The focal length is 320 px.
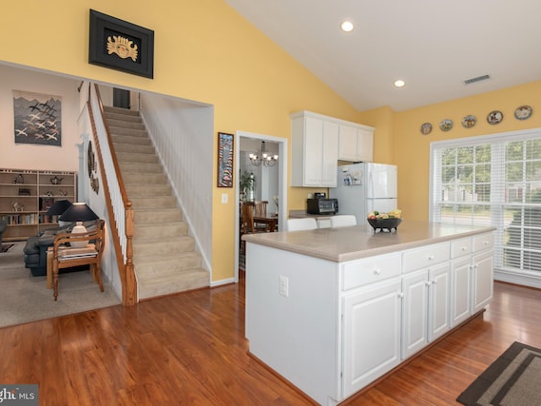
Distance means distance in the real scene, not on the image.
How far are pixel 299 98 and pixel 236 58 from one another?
1269mm

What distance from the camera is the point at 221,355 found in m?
2.46

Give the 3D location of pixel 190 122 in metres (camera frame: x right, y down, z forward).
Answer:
(-1.17, -1.19, 4.73)

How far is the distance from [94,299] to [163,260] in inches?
34.4

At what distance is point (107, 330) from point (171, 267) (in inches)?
52.8

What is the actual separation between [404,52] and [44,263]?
574 centimetres

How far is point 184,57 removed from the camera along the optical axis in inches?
153

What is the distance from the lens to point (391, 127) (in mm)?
5766

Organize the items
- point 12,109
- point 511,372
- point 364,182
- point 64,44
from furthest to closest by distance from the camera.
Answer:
1. point 12,109
2. point 364,182
3. point 64,44
4. point 511,372

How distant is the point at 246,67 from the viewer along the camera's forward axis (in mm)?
4524

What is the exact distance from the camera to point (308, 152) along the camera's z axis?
4.93 meters

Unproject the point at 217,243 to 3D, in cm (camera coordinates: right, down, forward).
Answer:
(-71, 55, 430)

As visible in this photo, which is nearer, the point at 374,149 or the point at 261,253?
the point at 261,253

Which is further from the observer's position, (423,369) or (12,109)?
(12,109)

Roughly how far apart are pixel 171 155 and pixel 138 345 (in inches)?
137

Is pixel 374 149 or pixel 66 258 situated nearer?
pixel 66 258

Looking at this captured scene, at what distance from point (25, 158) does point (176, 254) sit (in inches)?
232

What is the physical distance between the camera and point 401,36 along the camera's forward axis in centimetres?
397

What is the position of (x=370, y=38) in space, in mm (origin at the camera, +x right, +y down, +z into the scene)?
(1298, -2134, 4116)

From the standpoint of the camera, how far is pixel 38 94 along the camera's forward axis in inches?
310

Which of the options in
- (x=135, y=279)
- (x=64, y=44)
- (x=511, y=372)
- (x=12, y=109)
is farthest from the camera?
(x=12, y=109)

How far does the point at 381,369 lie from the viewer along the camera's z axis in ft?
6.62

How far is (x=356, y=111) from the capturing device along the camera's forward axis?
6.04 m
